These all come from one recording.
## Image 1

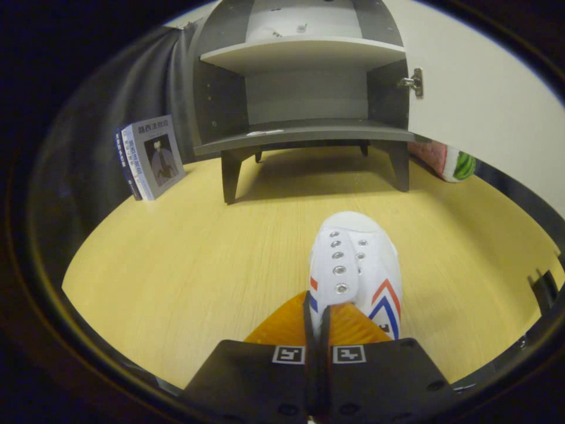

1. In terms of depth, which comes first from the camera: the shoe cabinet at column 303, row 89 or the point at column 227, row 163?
The point at column 227, row 163.
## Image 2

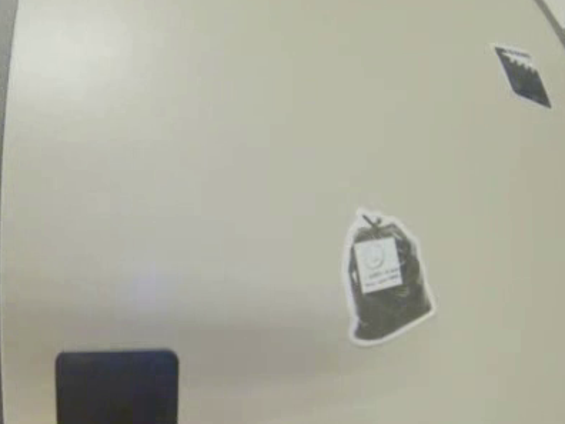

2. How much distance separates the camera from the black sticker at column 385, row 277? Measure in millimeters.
Approx. 161 millimeters.
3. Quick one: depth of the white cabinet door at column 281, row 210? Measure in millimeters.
Approx. 153 millimeters.
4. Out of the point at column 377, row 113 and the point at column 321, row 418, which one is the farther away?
The point at column 377, row 113.
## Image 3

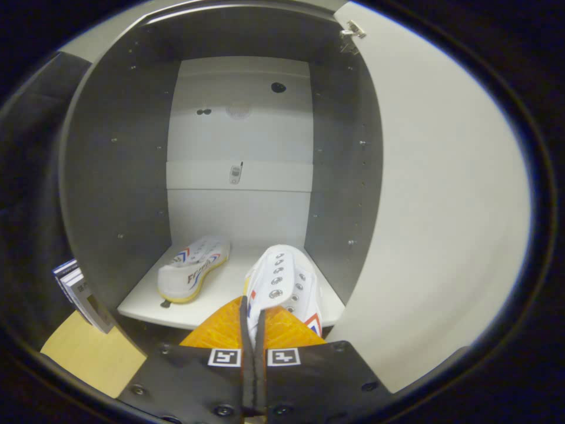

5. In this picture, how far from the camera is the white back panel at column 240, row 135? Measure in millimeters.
Approx. 402 millimeters.
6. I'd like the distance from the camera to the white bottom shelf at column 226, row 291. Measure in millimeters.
Approx. 274 millimeters.
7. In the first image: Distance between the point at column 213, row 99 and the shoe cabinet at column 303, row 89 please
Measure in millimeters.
Approx. 270 millimeters.
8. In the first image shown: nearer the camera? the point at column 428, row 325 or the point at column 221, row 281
The point at column 428, row 325.
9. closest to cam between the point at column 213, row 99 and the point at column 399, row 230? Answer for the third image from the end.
The point at column 399, row 230.
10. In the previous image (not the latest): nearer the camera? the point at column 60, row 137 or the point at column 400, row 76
The point at column 60, row 137.
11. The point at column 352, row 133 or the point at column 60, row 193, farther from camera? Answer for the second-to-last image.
The point at column 352, row 133.
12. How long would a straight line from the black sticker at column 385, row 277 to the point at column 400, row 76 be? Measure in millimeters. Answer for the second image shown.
Approx. 96 millimeters.
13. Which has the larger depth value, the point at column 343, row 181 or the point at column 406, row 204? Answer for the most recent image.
The point at column 343, row 181.
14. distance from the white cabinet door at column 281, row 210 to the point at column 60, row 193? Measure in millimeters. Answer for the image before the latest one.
Approx. 70 millimeters.
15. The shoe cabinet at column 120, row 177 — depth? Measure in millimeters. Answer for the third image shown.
Approx. 208 millimeters.
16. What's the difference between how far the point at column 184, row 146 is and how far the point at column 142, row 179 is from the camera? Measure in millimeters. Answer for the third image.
Approx. 102 millimeters.
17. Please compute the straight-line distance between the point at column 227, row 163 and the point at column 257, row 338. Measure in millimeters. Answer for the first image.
Approx. 301 millimeters.
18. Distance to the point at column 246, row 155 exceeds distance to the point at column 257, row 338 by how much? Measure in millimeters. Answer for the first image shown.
Approx. 247 millimeters.
